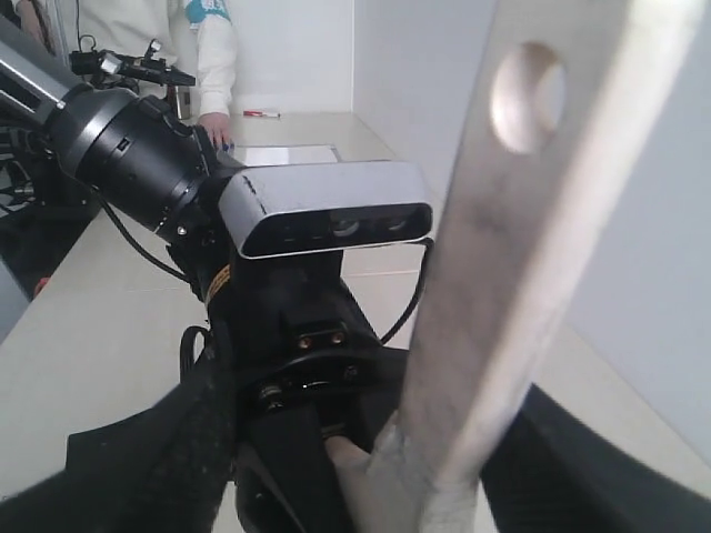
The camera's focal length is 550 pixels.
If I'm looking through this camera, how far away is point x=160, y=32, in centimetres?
146.9 cm
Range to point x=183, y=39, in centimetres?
158.5 cm
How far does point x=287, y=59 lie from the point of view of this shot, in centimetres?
174.5 cm
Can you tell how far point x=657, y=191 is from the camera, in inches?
21.0 in
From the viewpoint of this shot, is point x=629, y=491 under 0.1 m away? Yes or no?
yes
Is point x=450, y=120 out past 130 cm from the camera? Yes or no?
no
